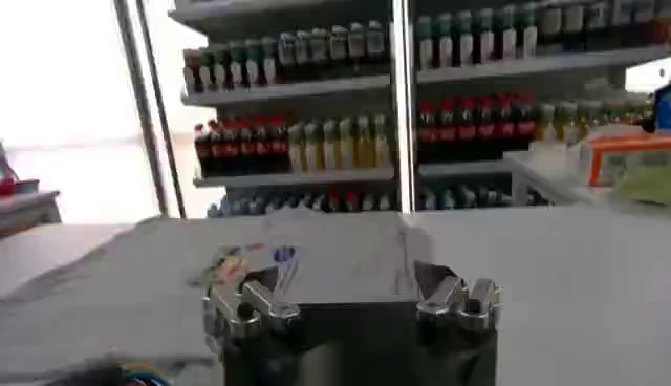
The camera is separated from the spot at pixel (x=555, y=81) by 1.26 metres.
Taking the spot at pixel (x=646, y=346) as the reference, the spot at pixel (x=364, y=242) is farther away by 0.19 metres.
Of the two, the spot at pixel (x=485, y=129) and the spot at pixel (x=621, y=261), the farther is the spot at pixel (x=485, y=129).
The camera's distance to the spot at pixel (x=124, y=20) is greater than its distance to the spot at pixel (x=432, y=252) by 0.83 metres.
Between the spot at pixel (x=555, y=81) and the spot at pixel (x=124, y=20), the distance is 1.60 metres.
